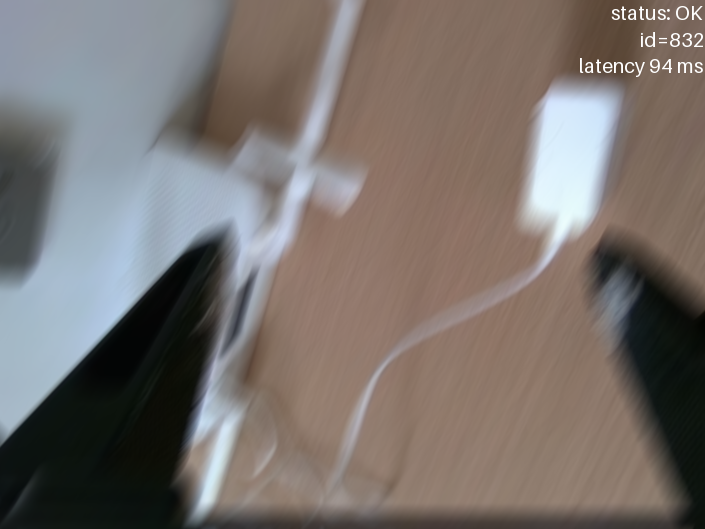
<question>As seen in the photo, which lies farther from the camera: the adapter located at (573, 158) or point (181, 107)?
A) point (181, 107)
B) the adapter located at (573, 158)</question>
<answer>A</answer>
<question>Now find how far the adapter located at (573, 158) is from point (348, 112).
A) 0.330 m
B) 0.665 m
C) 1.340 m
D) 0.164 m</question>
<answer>D</answer>
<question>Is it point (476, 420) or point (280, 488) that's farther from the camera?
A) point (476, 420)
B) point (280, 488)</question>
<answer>B</answer>
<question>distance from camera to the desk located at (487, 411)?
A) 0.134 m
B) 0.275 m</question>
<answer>B</answer>
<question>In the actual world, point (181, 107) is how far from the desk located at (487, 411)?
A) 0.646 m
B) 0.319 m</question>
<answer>B</answer>
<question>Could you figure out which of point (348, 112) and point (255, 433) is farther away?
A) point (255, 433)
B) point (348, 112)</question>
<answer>A</answer>
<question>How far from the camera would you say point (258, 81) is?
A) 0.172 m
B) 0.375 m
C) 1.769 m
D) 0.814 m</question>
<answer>B</answer>
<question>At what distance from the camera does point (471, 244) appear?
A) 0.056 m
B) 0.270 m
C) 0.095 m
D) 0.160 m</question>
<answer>B</answer>
